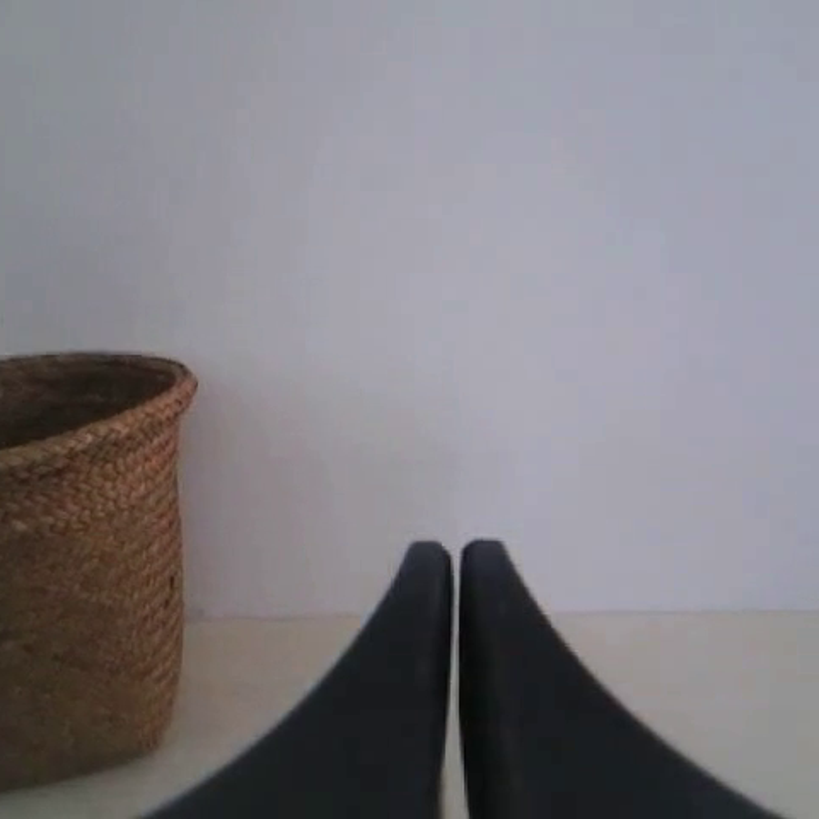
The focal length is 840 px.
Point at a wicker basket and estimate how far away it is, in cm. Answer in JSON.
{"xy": [50, 451], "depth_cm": 48.0}
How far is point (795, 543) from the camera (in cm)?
73.6
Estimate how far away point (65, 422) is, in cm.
67.9
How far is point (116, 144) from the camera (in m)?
0.626
